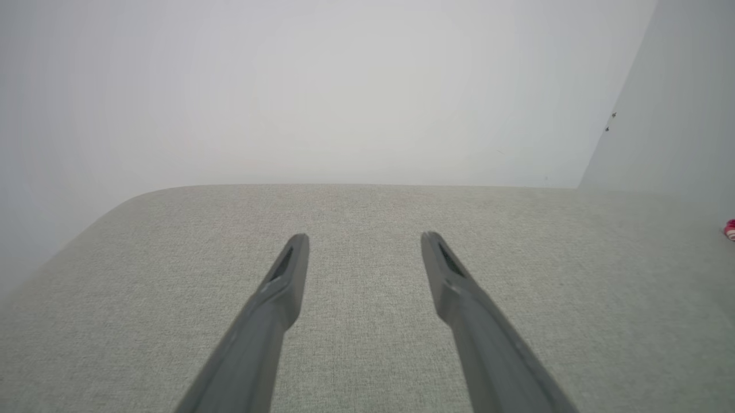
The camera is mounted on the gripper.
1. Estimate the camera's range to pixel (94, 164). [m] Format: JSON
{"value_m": 0.599}
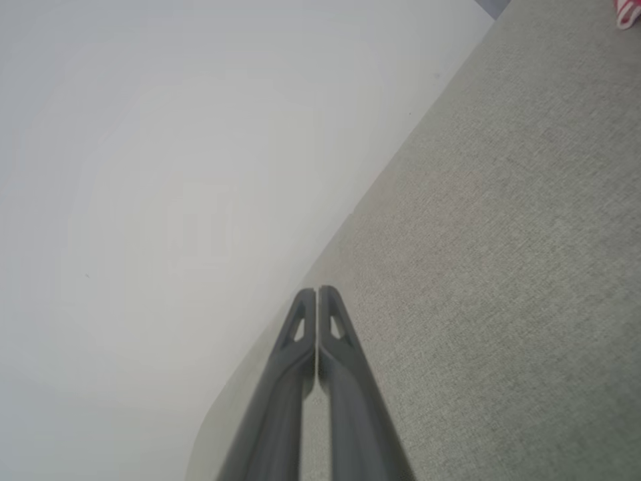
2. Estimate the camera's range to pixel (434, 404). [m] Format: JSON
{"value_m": 0.192}
